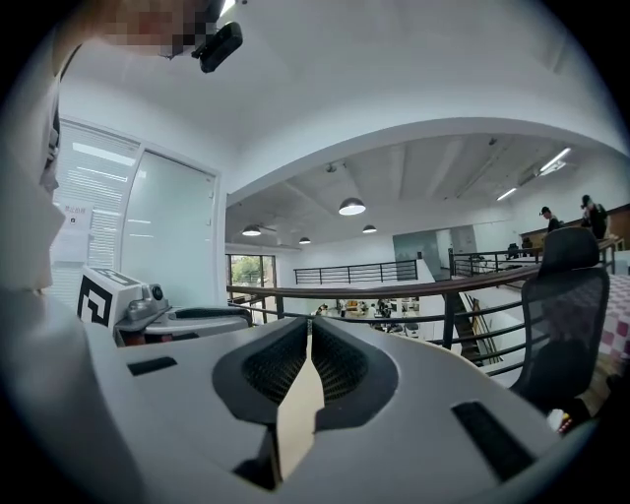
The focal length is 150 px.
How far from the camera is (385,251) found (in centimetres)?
627.3

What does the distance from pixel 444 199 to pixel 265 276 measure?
9.061 m

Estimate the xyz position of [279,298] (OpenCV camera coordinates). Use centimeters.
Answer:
(-33.6, 47.5, 136.0)

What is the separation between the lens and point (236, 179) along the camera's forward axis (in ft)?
5.627

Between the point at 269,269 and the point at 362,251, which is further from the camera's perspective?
the point at 269,269

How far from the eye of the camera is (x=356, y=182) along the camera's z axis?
443.6 centimetres

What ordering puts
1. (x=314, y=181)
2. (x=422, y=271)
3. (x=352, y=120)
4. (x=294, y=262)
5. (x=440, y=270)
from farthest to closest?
(x=294, y=262)
(x=440, y=270)
(x=422, y=271)
(x=314, y=181)
(x=352, y=120)

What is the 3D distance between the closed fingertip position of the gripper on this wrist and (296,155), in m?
1.524

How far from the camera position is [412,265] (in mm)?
5850

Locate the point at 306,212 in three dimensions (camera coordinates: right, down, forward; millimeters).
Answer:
(-321, -1567, 6165)

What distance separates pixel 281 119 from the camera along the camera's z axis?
4.943 feet

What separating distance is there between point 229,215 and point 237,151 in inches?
137.72

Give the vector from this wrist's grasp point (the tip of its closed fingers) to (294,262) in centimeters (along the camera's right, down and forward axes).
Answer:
(-106.7, 68.0, 803.6)

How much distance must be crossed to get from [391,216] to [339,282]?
3.844 m

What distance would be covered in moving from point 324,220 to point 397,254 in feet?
12.209

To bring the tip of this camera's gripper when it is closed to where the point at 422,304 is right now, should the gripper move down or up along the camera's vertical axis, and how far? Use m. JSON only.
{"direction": "down", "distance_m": 2.247}

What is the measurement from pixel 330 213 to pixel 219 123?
205.08 inches

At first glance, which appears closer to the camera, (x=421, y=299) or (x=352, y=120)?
(x=352, y=120)

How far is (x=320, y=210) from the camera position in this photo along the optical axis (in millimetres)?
6063

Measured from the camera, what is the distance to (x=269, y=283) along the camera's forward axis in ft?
24.746

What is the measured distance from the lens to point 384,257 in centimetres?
627.6

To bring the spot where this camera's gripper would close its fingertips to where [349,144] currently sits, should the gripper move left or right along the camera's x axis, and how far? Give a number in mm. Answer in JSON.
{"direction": "right", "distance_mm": 312}

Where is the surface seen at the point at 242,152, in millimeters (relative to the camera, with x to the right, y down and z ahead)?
(-1020, -1386, 1780)

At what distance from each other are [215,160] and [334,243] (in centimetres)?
625.7

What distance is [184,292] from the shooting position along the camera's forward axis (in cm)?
118.7

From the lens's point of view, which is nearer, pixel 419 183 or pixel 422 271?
pixel 419 183

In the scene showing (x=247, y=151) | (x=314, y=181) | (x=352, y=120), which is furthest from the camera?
(x=314, y=181)
